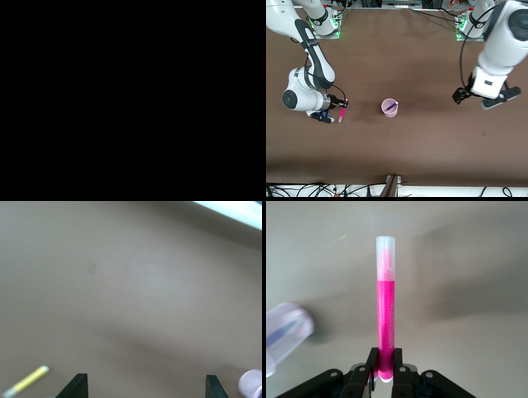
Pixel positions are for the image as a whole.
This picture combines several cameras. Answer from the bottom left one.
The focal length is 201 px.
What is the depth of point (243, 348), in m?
0.556
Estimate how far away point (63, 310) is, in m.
0.551
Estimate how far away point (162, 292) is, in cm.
55.2
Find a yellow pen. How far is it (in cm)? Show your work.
Position in the image: (27, 381)
Opposite edges: (5, 397), (48, 366)
Size in pixels = sqrt((48 - 5)^2 + (397 - 366)^2) = 53 px
Physical size ≈ 14.5 cm
Distance = focal length * physical size / size in pixels = 201 * 14.5 / 53 = 55.0 cm
